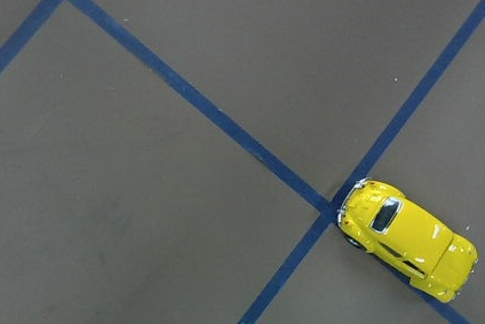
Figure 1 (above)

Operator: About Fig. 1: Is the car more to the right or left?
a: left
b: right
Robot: b: right
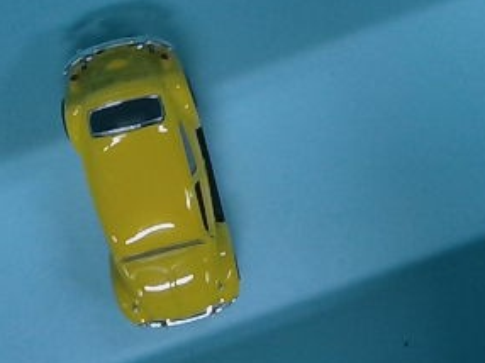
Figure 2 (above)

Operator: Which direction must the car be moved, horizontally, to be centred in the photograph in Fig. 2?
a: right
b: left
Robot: a: right
